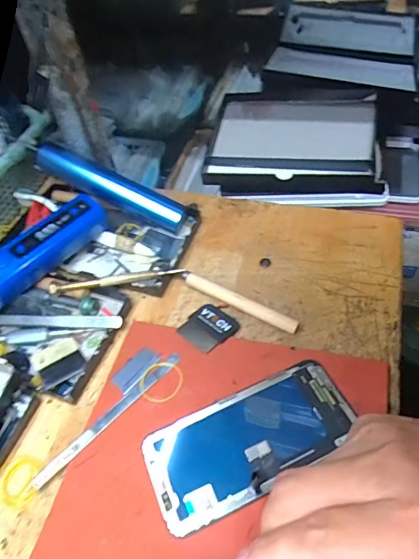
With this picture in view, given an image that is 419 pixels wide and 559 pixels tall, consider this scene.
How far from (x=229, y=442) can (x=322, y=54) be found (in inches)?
17.87

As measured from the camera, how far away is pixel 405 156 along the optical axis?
498mm

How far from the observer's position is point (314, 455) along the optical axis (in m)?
0.28

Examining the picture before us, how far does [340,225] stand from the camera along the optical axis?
40.8cm

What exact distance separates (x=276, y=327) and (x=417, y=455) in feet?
0.53

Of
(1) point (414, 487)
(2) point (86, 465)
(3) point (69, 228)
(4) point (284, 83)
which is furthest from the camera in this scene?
(4) point (284, 83)

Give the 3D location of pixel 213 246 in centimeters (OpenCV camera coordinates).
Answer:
(0.4, -3.2, 41.0)

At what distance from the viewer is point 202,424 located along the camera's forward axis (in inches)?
11.77

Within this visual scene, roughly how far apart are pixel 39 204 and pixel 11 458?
0.24m

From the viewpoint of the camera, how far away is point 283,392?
0.30 metres

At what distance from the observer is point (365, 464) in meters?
0.19

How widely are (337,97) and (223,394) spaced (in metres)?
0.34

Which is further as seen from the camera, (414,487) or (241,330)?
(241,330)

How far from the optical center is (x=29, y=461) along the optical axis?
0.30m

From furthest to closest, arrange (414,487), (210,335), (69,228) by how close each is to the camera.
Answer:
1. (69,228)
2. (210,335)
3. (414,487)

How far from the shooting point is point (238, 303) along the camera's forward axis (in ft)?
1.16

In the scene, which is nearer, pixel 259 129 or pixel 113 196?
pixel 113 196

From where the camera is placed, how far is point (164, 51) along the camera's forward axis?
0.71 metres

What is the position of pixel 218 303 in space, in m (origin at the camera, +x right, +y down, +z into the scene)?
(0.007, 0.020, 0.366)

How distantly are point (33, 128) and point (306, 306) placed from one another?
313 millimetres

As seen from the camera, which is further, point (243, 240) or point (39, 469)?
point (243, 240)

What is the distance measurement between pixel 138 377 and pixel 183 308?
7.5 centimetres

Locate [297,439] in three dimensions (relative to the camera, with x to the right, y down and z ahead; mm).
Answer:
(59, 107, 286)
